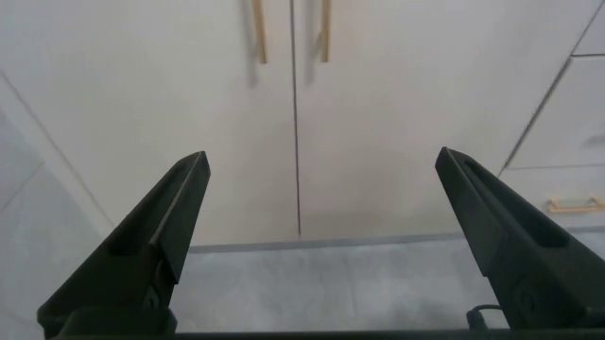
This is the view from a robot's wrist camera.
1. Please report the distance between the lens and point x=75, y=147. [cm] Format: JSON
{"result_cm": 46.1}
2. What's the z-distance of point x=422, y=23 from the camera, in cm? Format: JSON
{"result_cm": 37.1}
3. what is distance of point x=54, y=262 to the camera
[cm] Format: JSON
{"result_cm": 51.3}
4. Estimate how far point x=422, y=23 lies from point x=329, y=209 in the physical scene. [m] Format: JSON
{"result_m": 0.347}
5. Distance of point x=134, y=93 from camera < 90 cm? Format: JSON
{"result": true}
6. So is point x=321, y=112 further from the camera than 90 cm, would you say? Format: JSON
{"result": false}
